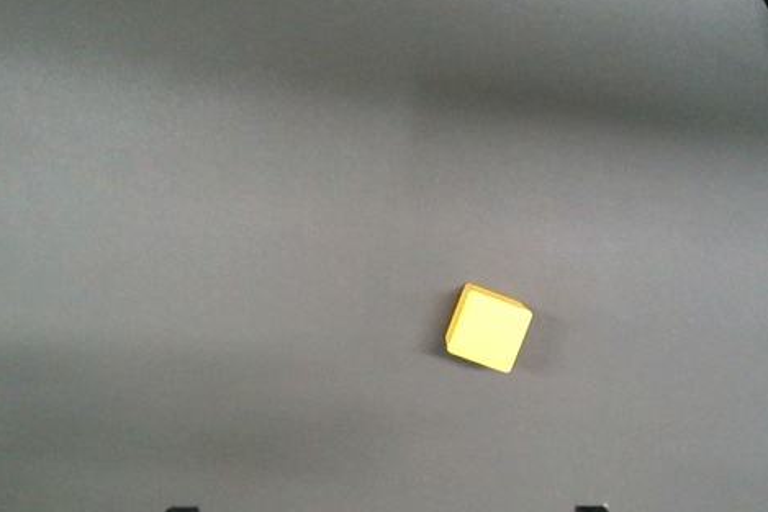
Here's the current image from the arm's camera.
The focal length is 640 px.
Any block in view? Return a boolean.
True
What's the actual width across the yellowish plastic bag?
Yellowish plastic bag not visible
